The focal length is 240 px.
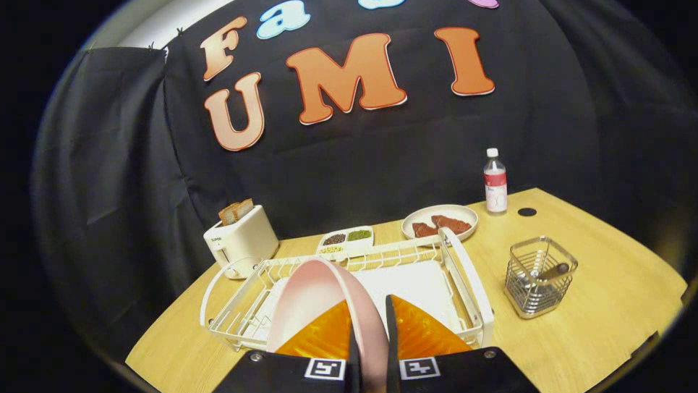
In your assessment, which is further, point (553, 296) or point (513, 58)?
point (513, 58)

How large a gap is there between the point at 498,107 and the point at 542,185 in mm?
343

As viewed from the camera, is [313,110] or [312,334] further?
[313,110]

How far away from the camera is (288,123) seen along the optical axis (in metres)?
0.719

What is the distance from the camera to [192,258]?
32.25 inches

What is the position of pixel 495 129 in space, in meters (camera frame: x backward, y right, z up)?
(-0.600, 0.445, 0.241)

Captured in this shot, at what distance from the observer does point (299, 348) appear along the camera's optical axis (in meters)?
0.083

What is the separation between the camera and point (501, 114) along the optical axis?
58.1cm

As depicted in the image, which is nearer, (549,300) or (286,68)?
(549,300)

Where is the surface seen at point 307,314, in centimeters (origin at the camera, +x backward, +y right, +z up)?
(-20.3, -4.3, -13.1)

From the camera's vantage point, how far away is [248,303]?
41.6 centimetres

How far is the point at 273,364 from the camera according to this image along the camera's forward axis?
0.204 ft

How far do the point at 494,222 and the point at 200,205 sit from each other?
1.058 meters

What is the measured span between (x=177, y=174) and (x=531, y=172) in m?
1.353

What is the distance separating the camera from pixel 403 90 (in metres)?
0.624

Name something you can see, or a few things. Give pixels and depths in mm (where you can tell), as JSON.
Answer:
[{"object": "wire basket", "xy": [539, 286]}, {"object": "wooden table", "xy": [597, 334]}, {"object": "small divided tray", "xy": [346, 239], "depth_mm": 639}, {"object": "toaster", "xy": [240, 239], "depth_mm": 513}, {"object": "bottle", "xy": [495, 182], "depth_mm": 497}, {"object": "pink plate", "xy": [329, 291]}]

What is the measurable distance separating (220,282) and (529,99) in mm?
1121

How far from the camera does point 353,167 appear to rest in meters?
0.723
